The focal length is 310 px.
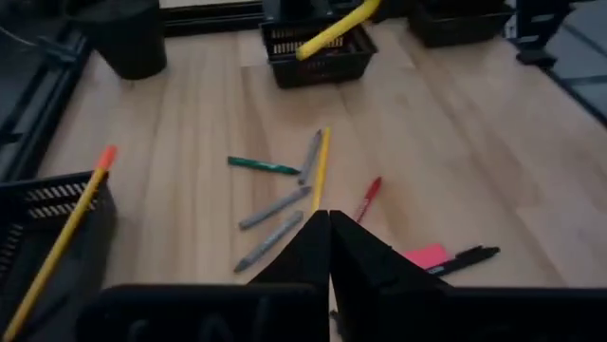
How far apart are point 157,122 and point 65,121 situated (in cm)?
12.5

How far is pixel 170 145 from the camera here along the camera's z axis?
385 millimetres

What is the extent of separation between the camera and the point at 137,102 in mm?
437

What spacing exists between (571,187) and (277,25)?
1.464 ft

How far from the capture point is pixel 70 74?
0.45 meters

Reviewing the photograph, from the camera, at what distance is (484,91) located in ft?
1.52

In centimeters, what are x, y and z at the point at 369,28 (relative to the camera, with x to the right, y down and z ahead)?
(12.0, -27.5, 57.6)

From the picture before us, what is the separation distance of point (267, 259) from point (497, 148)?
0.32 metres

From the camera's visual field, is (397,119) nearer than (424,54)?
Yes

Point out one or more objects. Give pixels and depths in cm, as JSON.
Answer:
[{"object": "red crayon", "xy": [368, 197], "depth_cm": 33.7}, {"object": "green pen", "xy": [263, 166], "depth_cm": 36.0}, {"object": "pink eraser", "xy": [425, 256], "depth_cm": 29.3}]

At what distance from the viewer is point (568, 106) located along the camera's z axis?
443 millimetres

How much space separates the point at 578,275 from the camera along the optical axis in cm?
29.0

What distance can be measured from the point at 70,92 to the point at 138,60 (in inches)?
4.31

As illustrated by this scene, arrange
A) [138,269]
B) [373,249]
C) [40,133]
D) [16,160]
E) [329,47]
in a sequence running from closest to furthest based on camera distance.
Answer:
[373,249] → [138,269] → [16,160] → [40,133] → [329,47]

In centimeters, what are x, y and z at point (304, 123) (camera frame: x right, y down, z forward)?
(-0.1, -6.9, 41.4)

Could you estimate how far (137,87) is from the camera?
457 millimetres

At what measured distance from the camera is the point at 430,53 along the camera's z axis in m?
0.52

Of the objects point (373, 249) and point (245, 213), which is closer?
point (373, 249)
